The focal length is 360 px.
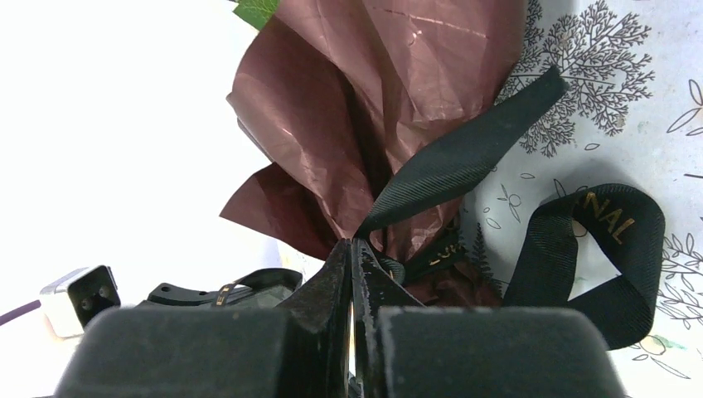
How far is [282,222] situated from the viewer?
19.7 centimetres

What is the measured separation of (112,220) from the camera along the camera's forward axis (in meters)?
0.602

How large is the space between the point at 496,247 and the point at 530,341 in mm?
179

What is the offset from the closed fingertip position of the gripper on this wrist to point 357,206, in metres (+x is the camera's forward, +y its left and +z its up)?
(0.033, -0.002, 0.016)

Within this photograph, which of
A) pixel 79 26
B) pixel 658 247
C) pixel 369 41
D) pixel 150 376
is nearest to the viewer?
pixel 150 376

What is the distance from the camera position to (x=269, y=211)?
0.655 ft

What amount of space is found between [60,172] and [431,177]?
0.657 meters

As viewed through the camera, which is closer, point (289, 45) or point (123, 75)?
point (289, 45)

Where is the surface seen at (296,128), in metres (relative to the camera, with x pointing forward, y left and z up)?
(0.178, 0.029, 0.037)

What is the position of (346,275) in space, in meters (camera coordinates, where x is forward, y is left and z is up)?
(0.104, 0.002, -0.021)

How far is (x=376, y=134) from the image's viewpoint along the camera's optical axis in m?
0.184

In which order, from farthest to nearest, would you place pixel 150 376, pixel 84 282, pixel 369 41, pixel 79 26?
pixel 79 26 → pixel 84 282 → pixel 369 41 → pixel 150 376

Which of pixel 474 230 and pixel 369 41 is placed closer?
pixel 369 41

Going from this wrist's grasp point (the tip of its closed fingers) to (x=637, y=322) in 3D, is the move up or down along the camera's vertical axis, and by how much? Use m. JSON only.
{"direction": "down", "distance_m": 0.026}

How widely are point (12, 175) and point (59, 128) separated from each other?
0.094m

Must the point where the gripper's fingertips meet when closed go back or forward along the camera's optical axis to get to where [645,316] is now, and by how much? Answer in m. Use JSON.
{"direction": "back", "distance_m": 0.021}

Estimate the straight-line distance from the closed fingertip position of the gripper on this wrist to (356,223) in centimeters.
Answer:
3.5

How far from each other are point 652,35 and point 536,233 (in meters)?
0.086

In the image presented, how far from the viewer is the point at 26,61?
1.761ft

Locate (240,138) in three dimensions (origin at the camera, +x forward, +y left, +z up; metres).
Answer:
(0.685, 0.218, 0.123)

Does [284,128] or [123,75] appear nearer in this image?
[284,128]

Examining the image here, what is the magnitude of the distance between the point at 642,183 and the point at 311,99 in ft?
0.474

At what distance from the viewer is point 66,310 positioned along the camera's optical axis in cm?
26.2

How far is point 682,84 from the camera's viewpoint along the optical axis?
117 mm

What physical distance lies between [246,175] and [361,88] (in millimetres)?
559

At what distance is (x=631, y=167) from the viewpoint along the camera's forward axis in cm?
13.4

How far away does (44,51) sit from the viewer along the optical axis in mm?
545
